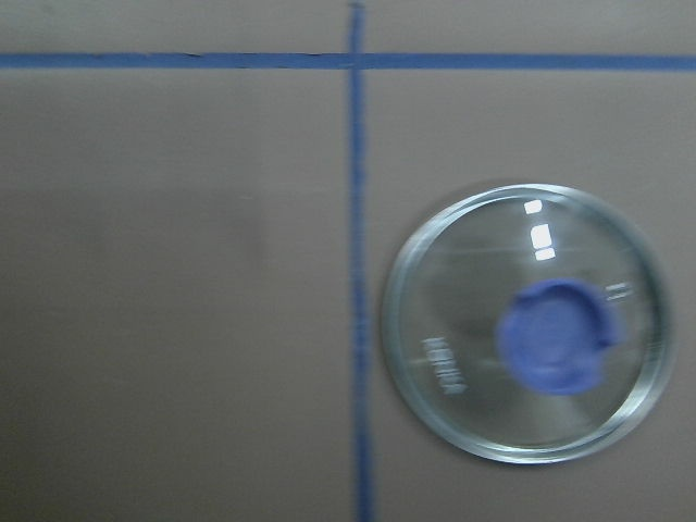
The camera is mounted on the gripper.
> Give the depth of the spot at (427, 152) relative to the camera.
31.7 centimetres.
> From the spot at (427, 152), how far is the spot at (45, 371)?
28.3 centimetres.
> What's the z-distance of the spot at (159, 141) from the camera?
32.0 centimetres.
> Please tell me the depth of the spot at (127, 30) as seen from the camera.
31.8 centimetres.
> Compute the norm of the vector from the spot at (557, 446) to the spot at (127, 30).
37.7 centimetres.
> Please tell me the depth of the spot at (599, 33) as seen from the camera.
31.3 centimetres.
> Is the spot at (45, 371) more than 80 centimetres from where the picture was taken? Return a boolean.
False
